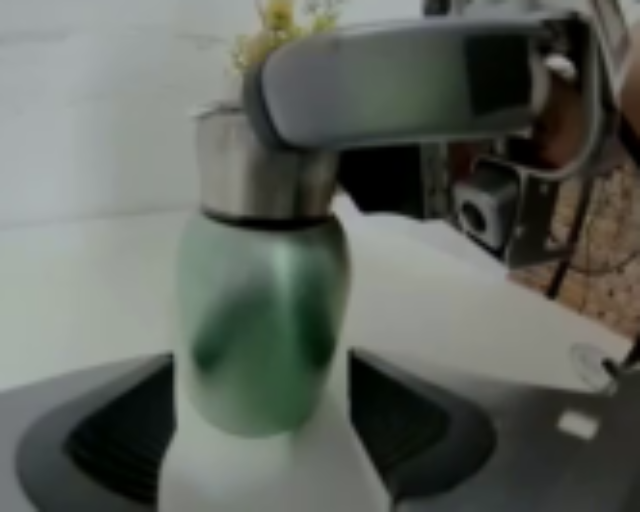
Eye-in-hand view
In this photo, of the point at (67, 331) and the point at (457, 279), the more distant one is the point at (457, 279).
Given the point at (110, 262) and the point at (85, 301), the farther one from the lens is the point at (110, 262).
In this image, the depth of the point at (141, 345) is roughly one hundred fifty-five millimetres.
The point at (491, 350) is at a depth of two hundred millimetres.
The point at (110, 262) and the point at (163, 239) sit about eighty millimetres from each other.
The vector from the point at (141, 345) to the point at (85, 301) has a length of eighty-four millimetres.
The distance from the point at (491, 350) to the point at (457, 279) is one hundred twenty-two millimetres.
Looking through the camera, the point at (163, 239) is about three hundred three millimetres away.
